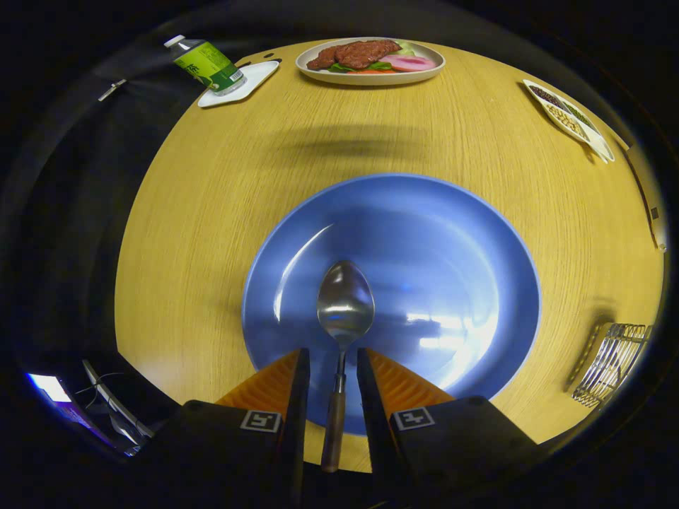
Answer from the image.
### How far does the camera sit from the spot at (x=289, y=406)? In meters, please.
0.074 meters.

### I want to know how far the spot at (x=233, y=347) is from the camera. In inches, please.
7.2 inches.

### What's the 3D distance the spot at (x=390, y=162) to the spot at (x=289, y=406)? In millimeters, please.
202 millimeters.

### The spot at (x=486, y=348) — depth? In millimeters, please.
129 millimeters.

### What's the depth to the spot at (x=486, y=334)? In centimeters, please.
13.2 centimeters.

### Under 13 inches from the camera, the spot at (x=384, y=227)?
Yes.

